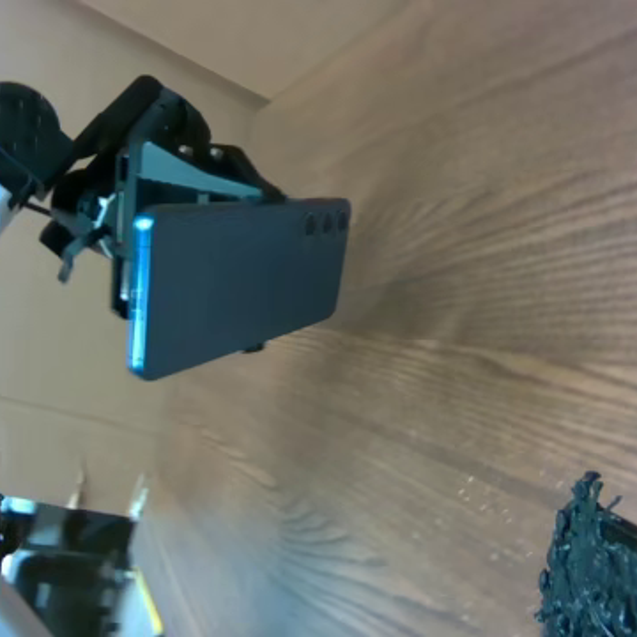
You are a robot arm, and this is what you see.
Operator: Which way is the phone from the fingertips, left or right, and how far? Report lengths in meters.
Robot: left 0.022
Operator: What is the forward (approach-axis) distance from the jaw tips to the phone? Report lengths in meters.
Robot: 0.187
